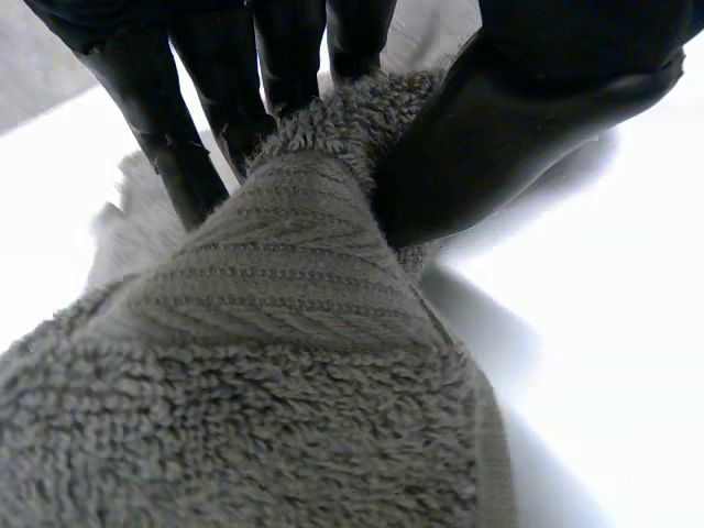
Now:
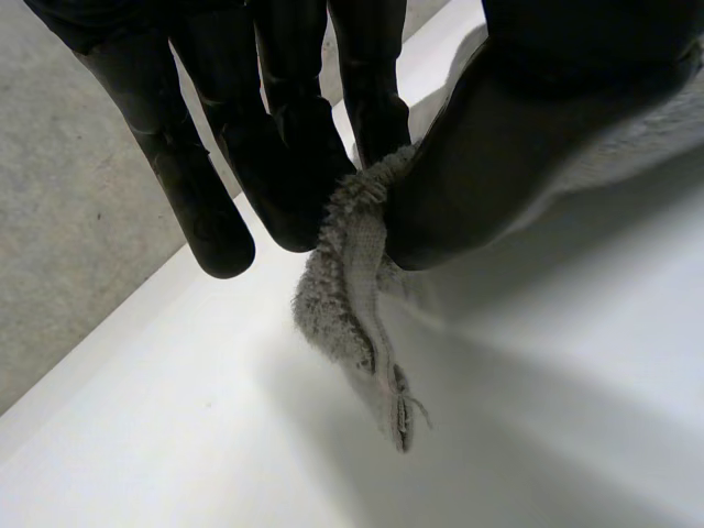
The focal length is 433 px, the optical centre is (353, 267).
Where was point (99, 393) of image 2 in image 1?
out of view
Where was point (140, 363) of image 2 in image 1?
[14, 170]
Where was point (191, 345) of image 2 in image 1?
[60, 161]
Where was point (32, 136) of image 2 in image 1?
out of view
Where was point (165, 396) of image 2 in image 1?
[25, 190]
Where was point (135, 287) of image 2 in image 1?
[32, 116]
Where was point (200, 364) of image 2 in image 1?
[61, 173]
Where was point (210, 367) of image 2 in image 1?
[67, 175]
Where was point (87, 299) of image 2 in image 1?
out of view
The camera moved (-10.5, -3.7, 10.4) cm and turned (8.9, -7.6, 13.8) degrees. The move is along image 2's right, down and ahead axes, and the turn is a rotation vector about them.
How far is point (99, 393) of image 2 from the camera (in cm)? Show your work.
Same point in image 1: out of view, so can't triangulate
Depth ≈ 40.1 cm
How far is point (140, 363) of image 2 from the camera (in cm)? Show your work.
Same point in image 1: (14, 170)
Lens distortion: small
With the camera's turn undone = (14, 170) rotated by (-8.9, 7.6, -13.8) degrees = (96, 312)
Parallax in y = 312 - 363 = -51 px
Pixels from centre = 312 - 267 = 45 px
Depth = (focal length * move down - pixels from centre * move ahead) / parallax = (433 * (-3.7) - 45 * 10.4) / (-51) = (-1602.1 - 468) / (-51) = -2070.1 / (-51) = 40.6 cm
